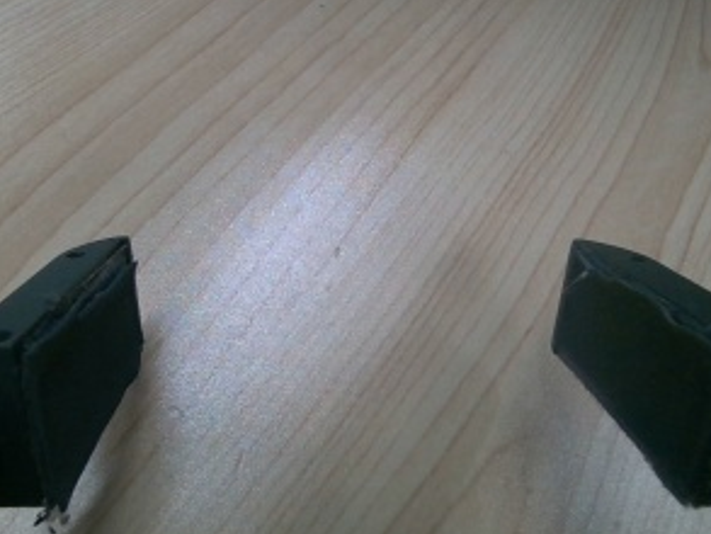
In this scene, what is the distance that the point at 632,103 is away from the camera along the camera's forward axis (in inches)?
6.31

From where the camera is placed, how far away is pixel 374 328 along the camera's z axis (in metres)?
0.114

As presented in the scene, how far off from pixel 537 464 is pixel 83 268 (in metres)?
0.092

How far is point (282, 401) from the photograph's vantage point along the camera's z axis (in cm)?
10.4

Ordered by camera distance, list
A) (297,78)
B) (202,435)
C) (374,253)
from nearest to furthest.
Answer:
1. (202,435)
2. (374,253)
3. (297,78)

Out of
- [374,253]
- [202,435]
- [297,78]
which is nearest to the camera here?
[202,435]

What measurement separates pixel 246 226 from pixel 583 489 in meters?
0.089

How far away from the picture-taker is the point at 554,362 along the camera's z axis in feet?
0.386

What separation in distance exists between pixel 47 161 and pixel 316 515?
0.100m

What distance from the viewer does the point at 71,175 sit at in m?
0.119

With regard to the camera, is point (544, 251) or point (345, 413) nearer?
point (345, 413)

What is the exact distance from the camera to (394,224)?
12.7 centimetres

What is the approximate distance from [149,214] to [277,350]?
0.044 meters

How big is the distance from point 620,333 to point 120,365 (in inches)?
3.12

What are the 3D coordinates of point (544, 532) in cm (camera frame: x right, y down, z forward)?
(3.6, 5.0, 10.1)

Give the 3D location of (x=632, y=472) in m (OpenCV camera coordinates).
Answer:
(0.055, 0.041, 0.109)

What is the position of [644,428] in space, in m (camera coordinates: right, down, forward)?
(0.042, 0.024, 0.080)

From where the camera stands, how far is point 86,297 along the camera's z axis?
73mm

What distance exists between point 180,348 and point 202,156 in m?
0.049

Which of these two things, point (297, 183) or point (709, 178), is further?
point (709, 178)

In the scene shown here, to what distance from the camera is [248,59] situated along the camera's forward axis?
5.69 inches

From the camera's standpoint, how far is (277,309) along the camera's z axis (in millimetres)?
113
